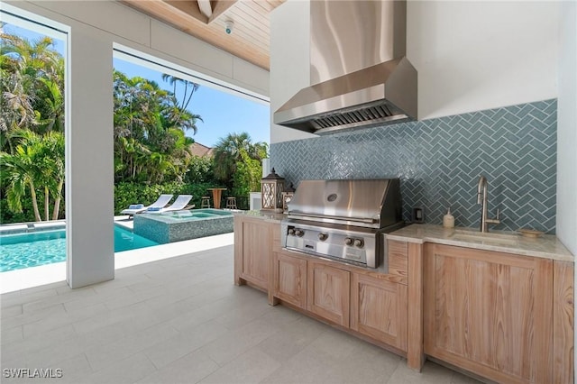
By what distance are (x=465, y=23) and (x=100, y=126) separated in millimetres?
3967

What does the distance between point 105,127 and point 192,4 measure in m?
2.00

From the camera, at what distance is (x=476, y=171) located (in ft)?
6.62

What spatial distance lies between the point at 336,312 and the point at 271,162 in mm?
2157

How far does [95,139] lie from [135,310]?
210cm

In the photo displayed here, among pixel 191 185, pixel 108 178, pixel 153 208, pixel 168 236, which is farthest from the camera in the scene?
pixel 191 185

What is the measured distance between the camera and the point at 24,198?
24.7 feet

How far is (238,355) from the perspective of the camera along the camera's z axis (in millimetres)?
1777

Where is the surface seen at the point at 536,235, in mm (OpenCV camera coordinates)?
(1631, 287, 1654)

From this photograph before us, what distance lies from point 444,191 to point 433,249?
2.43 feet

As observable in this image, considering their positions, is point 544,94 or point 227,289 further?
point 227,289

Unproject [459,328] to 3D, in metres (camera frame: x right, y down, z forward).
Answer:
(1.07, 0.85, 1.58)

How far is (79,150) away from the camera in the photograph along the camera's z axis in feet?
9.69

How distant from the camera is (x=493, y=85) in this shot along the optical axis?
6.42ft

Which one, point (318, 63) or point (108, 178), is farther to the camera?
point (108, 178)

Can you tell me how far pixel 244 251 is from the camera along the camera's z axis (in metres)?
2.93

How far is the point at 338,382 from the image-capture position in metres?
1.54

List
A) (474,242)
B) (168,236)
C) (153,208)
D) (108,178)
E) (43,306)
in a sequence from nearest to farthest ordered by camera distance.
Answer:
(474,242)
(43,306)
(108,178)
(168,236)
(153,208)

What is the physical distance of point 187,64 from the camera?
399cm

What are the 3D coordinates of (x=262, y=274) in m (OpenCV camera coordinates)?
(-0.27, 0.88, 2.69)

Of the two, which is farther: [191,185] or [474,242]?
[191,185]

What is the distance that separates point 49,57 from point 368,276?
1139cm

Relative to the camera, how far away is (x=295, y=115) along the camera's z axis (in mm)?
2312
